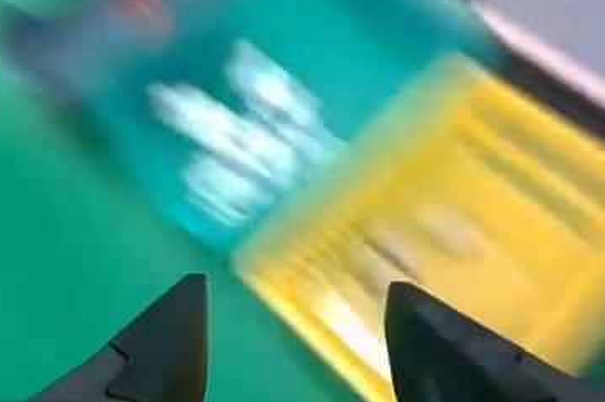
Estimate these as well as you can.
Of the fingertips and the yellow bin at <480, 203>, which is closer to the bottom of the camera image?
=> the fingertips
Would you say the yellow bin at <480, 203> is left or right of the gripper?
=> right
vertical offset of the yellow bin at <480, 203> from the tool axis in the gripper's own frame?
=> down 4.0 centimeters
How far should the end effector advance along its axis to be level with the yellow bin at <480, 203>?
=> 17.4 centimeters
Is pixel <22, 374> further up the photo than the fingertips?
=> no
